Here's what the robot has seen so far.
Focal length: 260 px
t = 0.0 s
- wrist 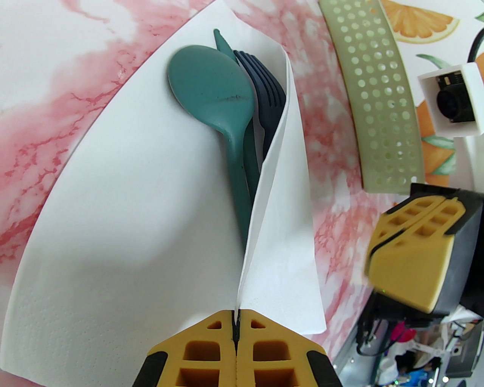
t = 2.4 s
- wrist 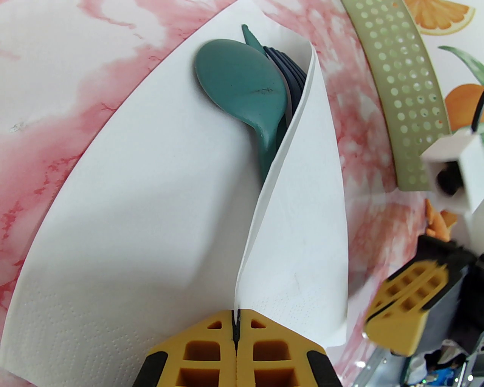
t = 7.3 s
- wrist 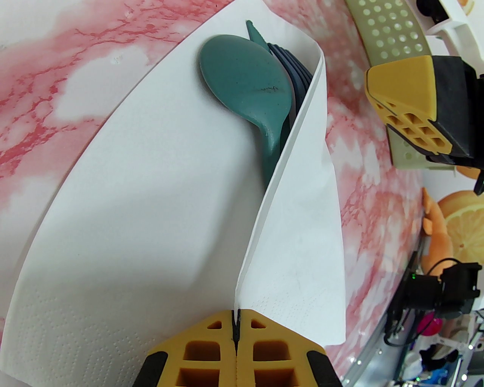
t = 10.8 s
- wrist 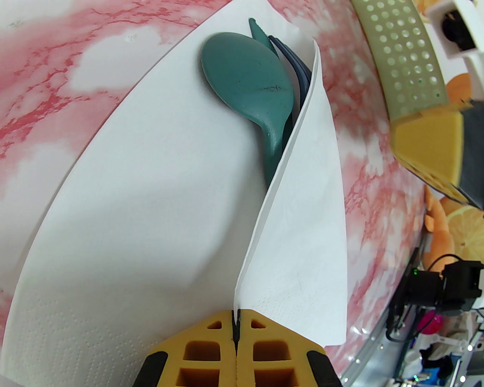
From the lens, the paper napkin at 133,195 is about 2.8 in away.
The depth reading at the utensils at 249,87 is 3.4 in.
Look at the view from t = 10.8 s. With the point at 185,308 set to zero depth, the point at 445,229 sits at 14.2 in.
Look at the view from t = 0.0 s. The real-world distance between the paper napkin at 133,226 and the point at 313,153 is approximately 5.7 in.
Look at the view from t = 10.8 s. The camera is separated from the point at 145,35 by 2.8 in.
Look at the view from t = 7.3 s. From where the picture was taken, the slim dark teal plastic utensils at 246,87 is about 3.4 in away.
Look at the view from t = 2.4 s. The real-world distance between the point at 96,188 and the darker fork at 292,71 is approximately 4.0 in.
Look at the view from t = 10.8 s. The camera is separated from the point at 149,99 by 2.9 in.
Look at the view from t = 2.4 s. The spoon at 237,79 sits 3.5 in from the camera.
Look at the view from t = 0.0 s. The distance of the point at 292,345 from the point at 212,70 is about 4.2 in.
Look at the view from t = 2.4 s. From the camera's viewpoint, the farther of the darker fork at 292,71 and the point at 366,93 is the point at 366,93.
